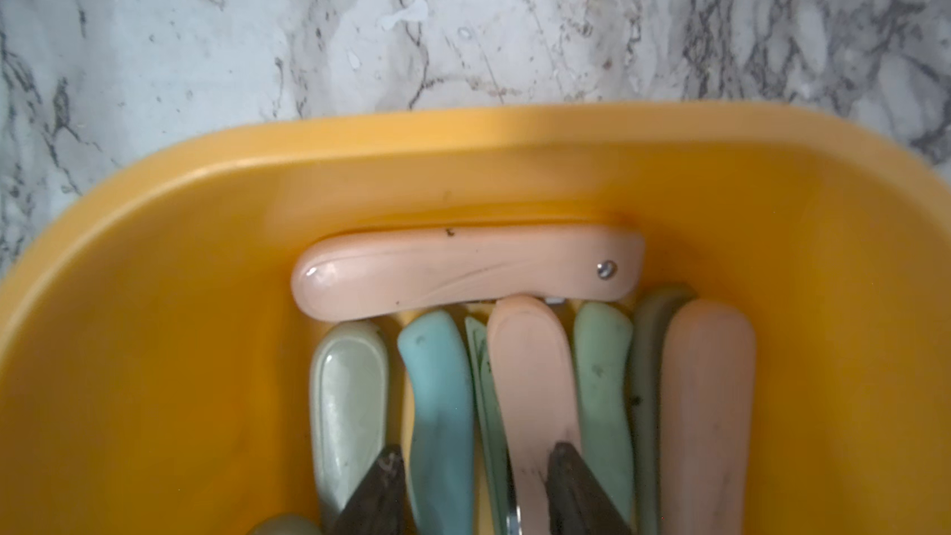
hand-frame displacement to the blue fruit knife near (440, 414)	Left: 0.3 inches, up: 0.1 inches and forward: 0.5 inches.
